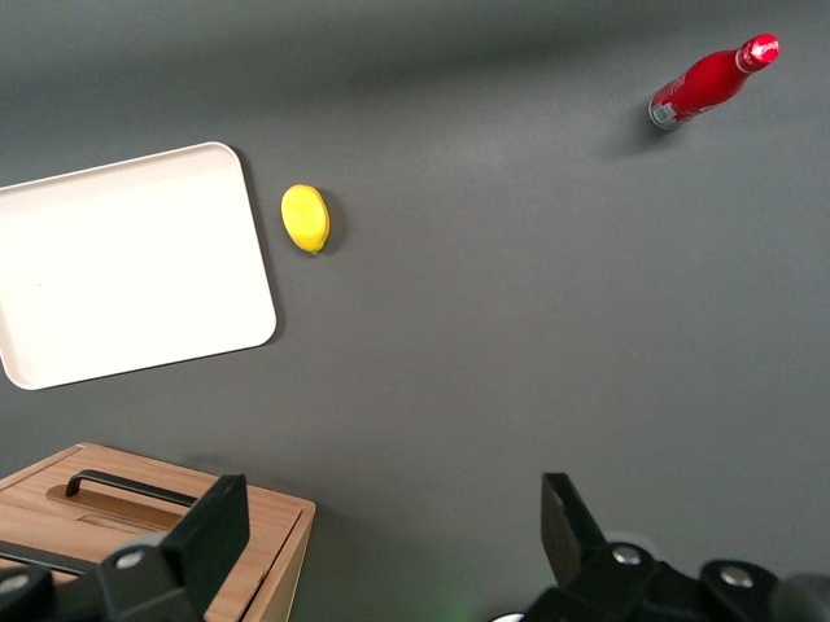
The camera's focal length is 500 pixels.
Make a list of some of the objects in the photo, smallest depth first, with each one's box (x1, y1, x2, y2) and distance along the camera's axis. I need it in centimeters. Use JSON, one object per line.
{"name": "red bottle", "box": [648, 34, 779, 130], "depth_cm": 50.1}
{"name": "wooden box", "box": [0, 443, 315, 622], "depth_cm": 52.4}
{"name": "yellow lemon", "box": [281, 184, 329, 254], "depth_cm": 61.3}
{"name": "white tray", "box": [0, 143, 276, 389], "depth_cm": 66.0}

